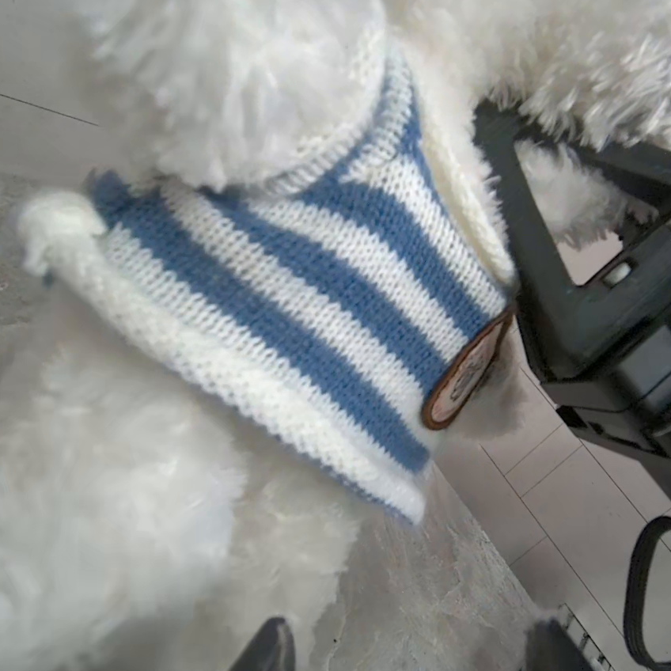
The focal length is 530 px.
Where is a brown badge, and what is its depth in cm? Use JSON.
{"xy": [452, 392], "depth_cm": 15.4}
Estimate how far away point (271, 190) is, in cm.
10.0
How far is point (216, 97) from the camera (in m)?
0.078
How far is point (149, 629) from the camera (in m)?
0.099
